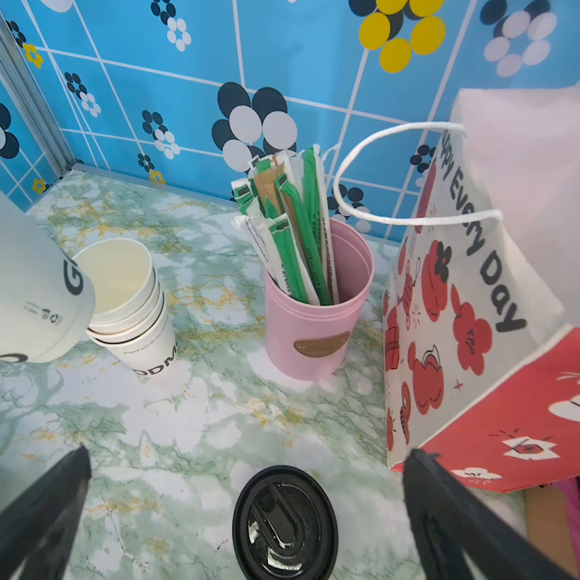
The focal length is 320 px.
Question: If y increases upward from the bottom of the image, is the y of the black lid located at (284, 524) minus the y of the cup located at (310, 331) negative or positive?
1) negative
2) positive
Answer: 1

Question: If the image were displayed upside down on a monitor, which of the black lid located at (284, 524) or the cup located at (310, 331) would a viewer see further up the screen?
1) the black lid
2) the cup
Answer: 1

